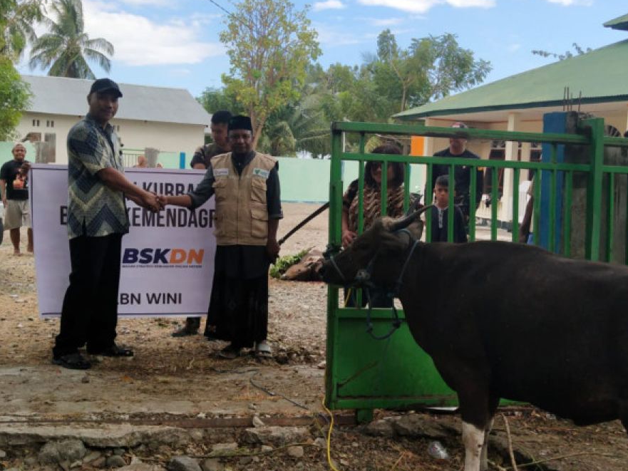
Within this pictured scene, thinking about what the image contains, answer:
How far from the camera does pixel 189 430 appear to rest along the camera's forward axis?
4333mm

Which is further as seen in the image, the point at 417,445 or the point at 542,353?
the point at 417,445

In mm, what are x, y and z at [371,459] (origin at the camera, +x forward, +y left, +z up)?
(4270, -326, -1278)

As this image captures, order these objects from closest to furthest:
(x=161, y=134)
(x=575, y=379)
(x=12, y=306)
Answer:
(x=575, y=379)
(x=12, y=306)
(x=161, y=134)

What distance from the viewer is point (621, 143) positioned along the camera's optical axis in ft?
15.9

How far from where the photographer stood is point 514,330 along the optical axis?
3.59 metres

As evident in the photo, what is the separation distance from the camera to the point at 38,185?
6.00m

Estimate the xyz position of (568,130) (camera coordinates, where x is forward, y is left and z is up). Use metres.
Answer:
(4.97, -1.68, 0.69)

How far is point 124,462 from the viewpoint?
405 cm

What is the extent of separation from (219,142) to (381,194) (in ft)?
7.74

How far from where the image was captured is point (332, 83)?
59.8m

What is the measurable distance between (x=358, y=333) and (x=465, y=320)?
101cm

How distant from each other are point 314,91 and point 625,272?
51.0 metres

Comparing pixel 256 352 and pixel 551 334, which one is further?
pixel 256 352

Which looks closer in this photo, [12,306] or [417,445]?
[417,445]

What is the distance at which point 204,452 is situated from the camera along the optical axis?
4.21 meters

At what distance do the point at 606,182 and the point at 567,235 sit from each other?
48cm

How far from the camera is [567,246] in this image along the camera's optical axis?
4.85m

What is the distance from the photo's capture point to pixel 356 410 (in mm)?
4705

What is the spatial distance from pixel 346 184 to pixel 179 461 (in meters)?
18.4

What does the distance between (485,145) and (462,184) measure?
15.2 m

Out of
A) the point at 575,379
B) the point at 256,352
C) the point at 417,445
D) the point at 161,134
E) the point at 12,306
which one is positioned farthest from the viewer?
the point at 161,134

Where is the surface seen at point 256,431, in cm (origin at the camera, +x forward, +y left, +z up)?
(433, 33, -114)
